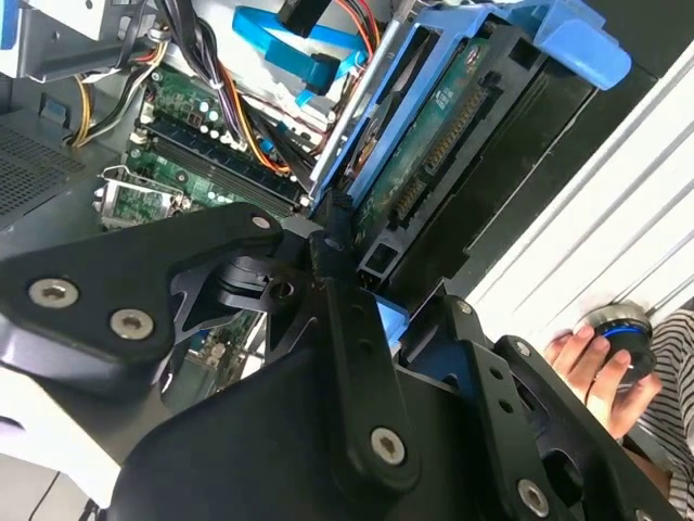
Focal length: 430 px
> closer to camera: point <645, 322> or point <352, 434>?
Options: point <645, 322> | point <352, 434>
point <352, 434>
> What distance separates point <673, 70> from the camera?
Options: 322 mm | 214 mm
322 mm
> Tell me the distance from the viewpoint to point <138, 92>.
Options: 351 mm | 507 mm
351 mm
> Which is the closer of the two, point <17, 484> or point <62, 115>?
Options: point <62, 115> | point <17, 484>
point <62, 115>
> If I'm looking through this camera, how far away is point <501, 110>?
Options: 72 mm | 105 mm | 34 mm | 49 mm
105 mm
